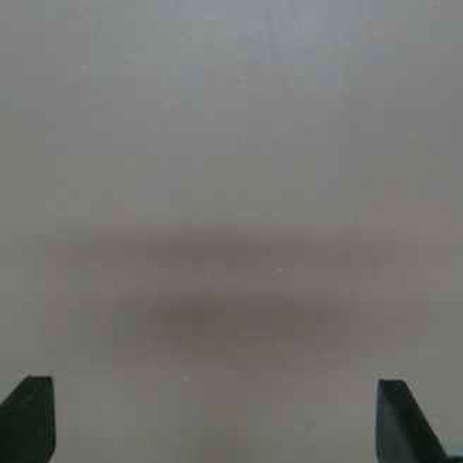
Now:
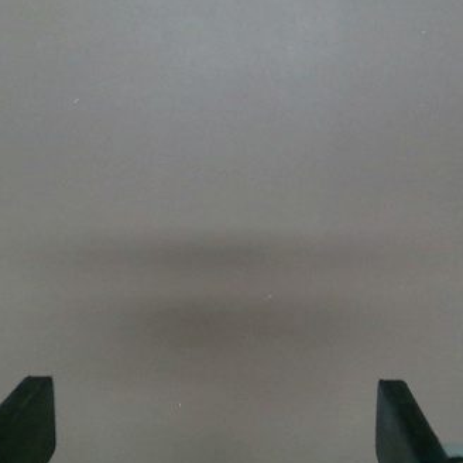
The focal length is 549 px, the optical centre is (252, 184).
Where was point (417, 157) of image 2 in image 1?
[430, 130]
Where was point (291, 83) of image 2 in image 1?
[304, 53]
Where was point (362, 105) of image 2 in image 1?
[375, 75]
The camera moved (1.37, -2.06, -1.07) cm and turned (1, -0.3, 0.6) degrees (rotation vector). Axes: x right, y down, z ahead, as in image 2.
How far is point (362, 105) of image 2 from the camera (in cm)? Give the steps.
Match in image 1: (375, 75)
Lens distortion: small
With the camera's turn undone = (375, 75) rotated by (-1, 0.3, -0.6) degrees = (377, 84)
Parallax in y = 84 − 105 = -21 px
Pixels from centre = 84 − 184 = -100 px
Depth = (focal length × move down − pixels from centre × move ahead) ÷ parallax = (549 × (-2.06) − (-100) × (-1.07)) ÷ (-21) = (-1130.94 − 107) ÷ (-21) = -1237.94 ÷ (-21) = 58.9 cm
